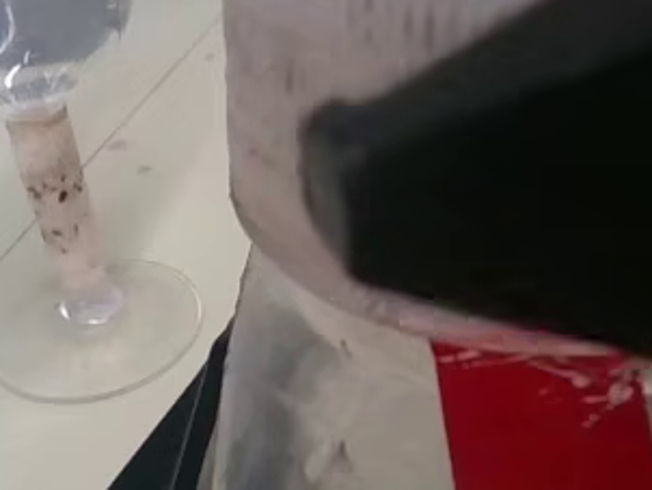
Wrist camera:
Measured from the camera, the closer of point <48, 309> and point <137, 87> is point <48, 309>.
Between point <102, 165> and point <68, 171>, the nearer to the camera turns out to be point <68, 171>.
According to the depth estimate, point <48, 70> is 22 cm from the camera.
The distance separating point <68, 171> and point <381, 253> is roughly 21 cm.
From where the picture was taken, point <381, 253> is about 6 cm away.
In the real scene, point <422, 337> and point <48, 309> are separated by 26 cm, point to point.
